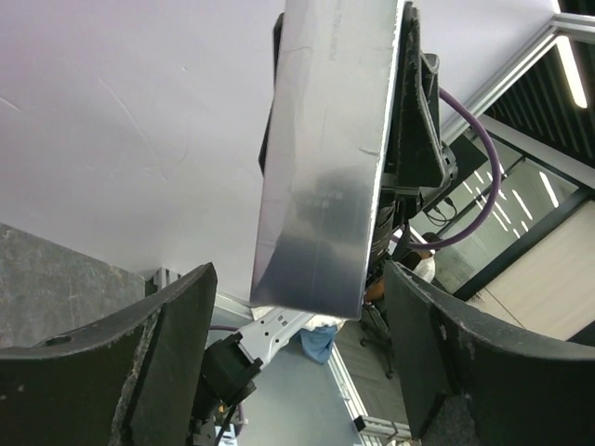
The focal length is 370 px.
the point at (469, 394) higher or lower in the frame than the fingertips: Lower.
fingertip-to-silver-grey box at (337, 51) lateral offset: 13 millimeters to the right.
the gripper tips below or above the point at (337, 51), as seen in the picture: Below.
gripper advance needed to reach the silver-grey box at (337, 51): 32 millimeters.
